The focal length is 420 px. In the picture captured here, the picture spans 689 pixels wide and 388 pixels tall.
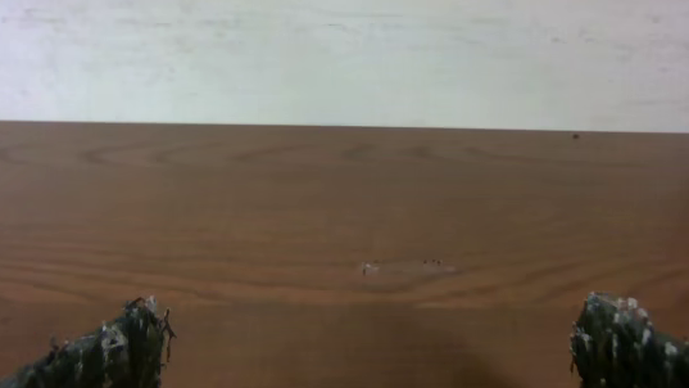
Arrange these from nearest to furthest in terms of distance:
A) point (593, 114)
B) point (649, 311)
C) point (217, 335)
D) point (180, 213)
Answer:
point (217, 335) < point (649, 311) < point (180, 213) < point (593, 114)

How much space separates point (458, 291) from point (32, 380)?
0.310 meters

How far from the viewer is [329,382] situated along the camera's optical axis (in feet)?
0.880

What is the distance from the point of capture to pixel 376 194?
45.8 cm

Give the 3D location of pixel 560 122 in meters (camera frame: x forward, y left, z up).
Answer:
(0.608, -0.322, 0.106)

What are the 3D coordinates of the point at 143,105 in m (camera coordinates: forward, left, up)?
(0.601, 0.287, 0.126)

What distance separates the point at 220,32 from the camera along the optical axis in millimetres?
545

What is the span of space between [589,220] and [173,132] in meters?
0.527

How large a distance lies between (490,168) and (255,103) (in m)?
0.332

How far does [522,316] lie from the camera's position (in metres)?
0.314

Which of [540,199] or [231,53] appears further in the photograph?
[231,53]

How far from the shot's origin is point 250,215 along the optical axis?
1.383 feet

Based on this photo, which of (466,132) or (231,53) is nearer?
(231,53)

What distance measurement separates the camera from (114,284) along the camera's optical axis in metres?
0.338

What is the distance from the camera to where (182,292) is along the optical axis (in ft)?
1.091

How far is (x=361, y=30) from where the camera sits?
0.539m

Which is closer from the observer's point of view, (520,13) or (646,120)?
(520,13)

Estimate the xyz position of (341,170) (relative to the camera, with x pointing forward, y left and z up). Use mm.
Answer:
(501, 3, 29)

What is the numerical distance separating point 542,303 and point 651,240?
0.164 metres

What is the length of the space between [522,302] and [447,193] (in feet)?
0.539

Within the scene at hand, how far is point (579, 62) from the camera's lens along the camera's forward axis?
0.563m

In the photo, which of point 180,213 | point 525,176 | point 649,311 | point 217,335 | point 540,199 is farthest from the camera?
point 525,176

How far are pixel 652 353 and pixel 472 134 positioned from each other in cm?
55.6
